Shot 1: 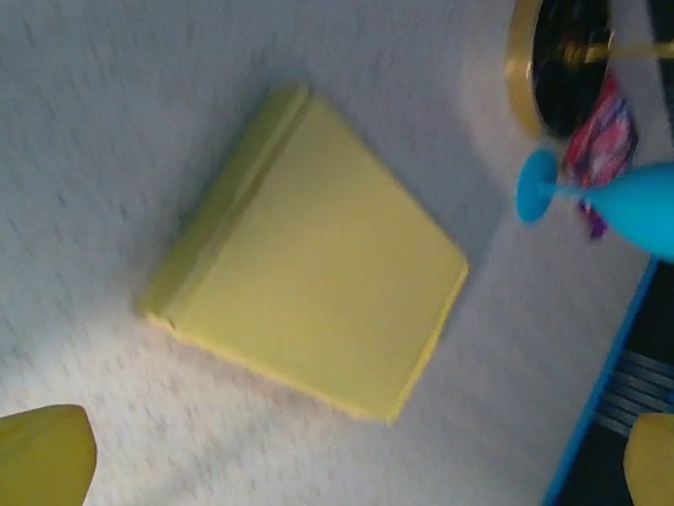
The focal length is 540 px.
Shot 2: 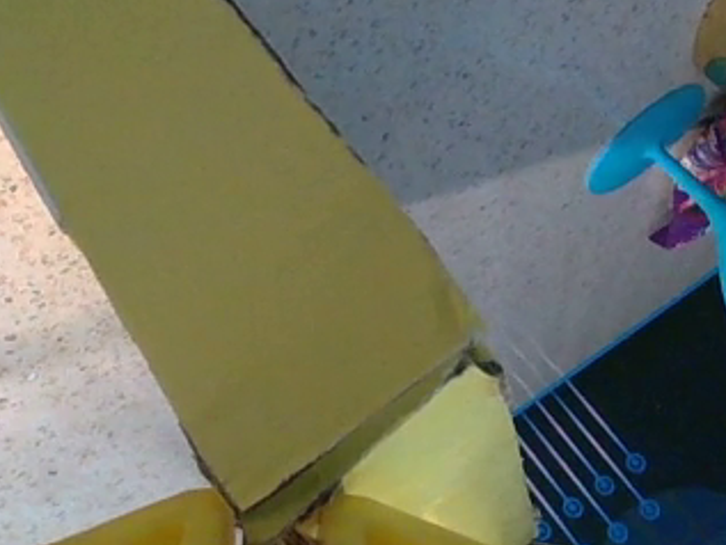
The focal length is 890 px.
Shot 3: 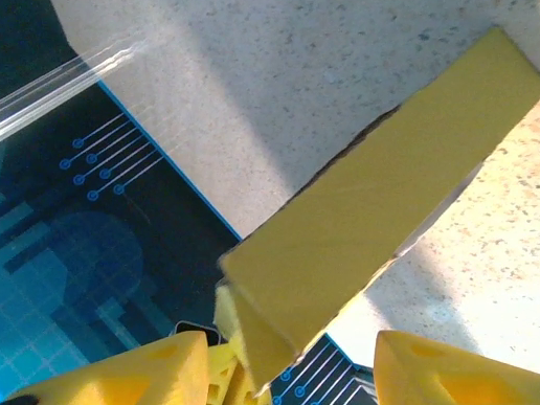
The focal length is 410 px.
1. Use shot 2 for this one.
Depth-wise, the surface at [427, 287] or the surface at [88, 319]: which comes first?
Pretty sure it's the surface at [427, 287].
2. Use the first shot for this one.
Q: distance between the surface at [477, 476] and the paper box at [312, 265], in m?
Looks like 0.399 m.
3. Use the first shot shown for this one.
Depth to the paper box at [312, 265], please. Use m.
It's roughly 0.292 m from the lens.
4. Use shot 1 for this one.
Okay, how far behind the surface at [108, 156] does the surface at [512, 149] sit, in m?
0.226 m farther.
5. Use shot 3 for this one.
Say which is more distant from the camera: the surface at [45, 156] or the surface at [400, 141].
The surface at [45, 156] sits farther back.
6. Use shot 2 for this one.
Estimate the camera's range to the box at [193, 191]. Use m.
The box at [193, 191] sits about 0.097 m away.
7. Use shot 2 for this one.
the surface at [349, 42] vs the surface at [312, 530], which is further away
The surface at [349, 42] sits farther back.
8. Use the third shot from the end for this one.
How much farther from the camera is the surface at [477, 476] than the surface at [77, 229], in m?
About 0.335 m further away.
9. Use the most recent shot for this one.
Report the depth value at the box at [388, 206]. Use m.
Its depth is about 0.115 m.
